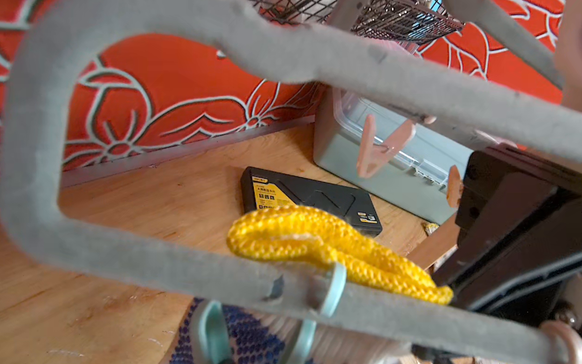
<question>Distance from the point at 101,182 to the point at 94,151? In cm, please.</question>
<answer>Somewhere around 4.0 centimetres.</answer>
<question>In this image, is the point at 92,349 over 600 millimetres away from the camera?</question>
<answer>no</answer>
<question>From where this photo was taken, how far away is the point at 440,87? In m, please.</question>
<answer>It's 0.076 metres away.</answer>
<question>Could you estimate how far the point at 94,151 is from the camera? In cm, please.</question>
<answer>40.5 centimetres from the camera.</answer>
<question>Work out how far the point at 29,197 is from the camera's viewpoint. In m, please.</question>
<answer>Roughly 0.082 metres from the viewpoint.</answer>
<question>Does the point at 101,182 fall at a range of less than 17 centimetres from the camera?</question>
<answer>no</answer>
